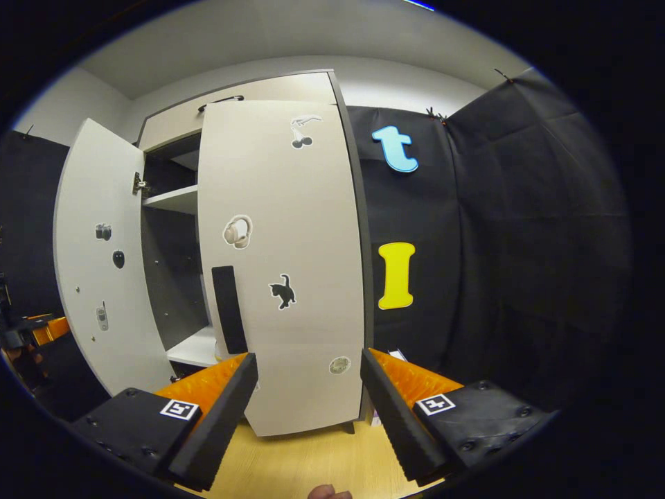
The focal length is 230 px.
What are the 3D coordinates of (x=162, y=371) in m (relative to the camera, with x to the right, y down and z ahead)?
(-0.406, 0.344, 0.346)

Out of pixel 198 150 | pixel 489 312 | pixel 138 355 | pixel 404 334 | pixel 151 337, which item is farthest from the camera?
pixel 404 334

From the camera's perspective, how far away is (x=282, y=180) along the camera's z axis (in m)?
0.344

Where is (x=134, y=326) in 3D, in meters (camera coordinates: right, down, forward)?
(-0.416, 0.187, 0.304)

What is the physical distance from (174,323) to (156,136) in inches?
22.35

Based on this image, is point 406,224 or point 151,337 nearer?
point 151,337

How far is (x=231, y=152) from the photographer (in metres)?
0.317

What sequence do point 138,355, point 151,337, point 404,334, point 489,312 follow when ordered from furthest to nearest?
point 404,334 → point 489,312 → point 151,337 → point 138,355

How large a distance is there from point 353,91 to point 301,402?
4.873 feet

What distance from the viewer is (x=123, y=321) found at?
0.907 ft

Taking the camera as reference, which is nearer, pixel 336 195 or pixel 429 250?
pixel 336 195

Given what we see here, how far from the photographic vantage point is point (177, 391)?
0.067 meters

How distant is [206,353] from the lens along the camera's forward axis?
1.445 feet

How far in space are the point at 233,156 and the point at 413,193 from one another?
83.5 cm

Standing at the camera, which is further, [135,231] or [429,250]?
[429,250]

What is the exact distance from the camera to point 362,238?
38.5 cm

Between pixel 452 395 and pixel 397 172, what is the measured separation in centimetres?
102.1

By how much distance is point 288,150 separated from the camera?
345mm

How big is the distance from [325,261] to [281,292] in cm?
9.3

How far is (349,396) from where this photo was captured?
1.256ft

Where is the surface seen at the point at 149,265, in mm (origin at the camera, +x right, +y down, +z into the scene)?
(-437, 41, 403)

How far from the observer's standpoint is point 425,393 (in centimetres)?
7.7

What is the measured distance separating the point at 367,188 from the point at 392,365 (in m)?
0.905
